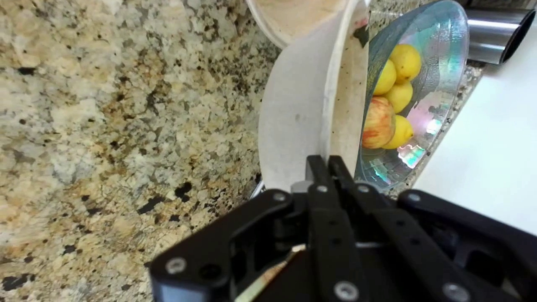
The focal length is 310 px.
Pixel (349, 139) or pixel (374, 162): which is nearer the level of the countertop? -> pixel (374, 162)
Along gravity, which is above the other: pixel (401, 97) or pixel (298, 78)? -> pixel (298, 78)
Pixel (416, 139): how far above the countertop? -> ~3.4 inches
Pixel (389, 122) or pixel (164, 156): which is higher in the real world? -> pixel (389, 122)
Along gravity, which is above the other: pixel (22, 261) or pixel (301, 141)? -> pixel (301, 141)
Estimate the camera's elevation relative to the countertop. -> ~12.0 inches
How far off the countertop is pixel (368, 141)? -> ~3.0 inches
